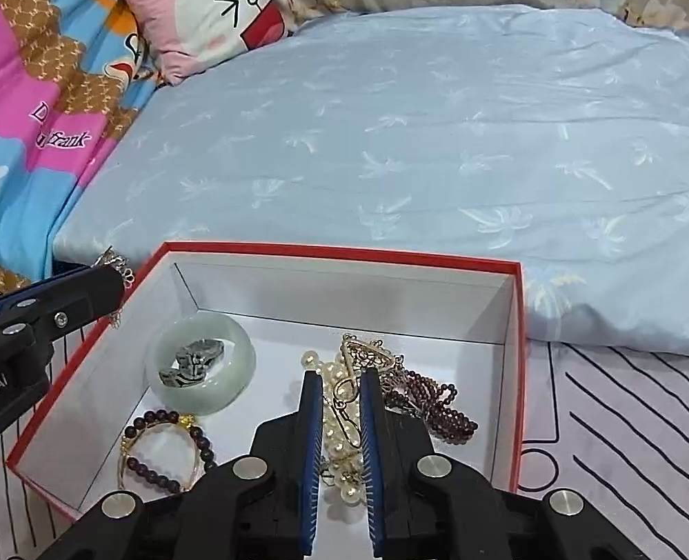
[request] how far the pale blue quilt at (478, 127) from the pink bunny cushion at (201, 0)
[centimetres] Number only.
[reply] 63.3
[request] What's the as-the-crow-flies distance from the striped lilac mat at (684, 437) to the spot at pixel (243, 442), in centimetres? Number only.
[reply] 25.2
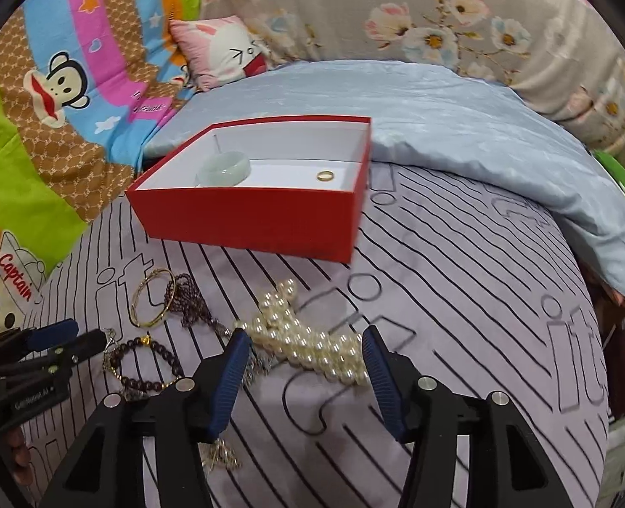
[request] how far the box at (253, 222) from the spot at pixel (428, 231)
[centimetres] Number only.
[reply] 15.5
[request] What's the as-the-crow-flies distance from the spot at pixel (443, 267) to the spot at pixel (80, 255), in centimetres? Number only.
[reply] 42.3
